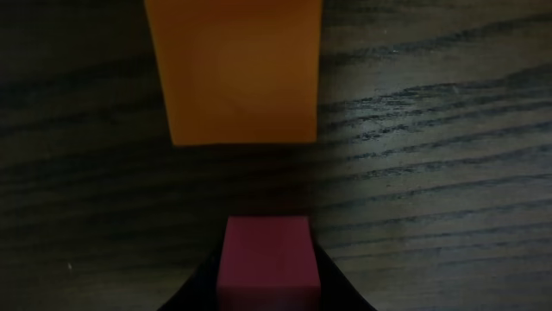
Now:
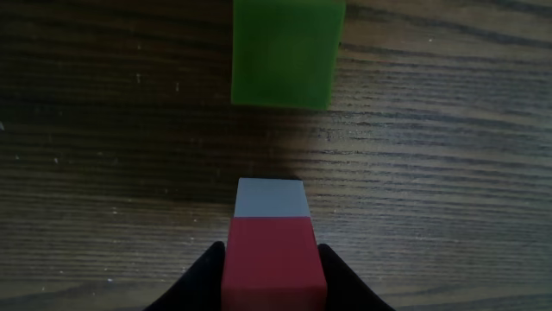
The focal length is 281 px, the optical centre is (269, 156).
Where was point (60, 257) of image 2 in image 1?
out of view
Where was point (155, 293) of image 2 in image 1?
on the gripper
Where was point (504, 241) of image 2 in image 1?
out of view
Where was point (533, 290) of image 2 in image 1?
out of view
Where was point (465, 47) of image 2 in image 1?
out of view
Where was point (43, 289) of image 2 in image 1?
out of view
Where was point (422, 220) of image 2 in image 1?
out of view
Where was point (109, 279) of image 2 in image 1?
out of view
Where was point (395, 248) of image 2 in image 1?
out of view
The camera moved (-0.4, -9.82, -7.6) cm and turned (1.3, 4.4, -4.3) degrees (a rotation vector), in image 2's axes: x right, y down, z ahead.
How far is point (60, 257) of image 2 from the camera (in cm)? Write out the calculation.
Same point in image 1: out of view, so can't triangulate
Estimated depth ≈ 12.6 cm
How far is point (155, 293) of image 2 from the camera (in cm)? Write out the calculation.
Same point in image 1: it moves with the camera, so can't triangulate
Estimated depth ≈ 6.5 cm
